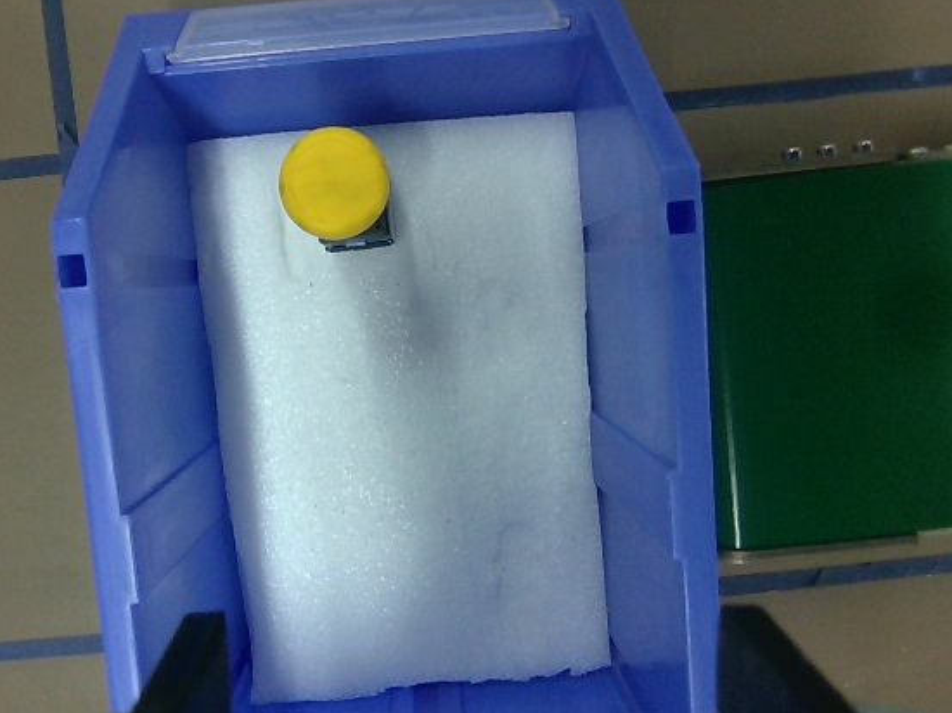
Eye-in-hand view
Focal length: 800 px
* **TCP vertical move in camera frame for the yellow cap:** up
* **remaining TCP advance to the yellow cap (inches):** 4.9
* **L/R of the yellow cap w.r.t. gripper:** left
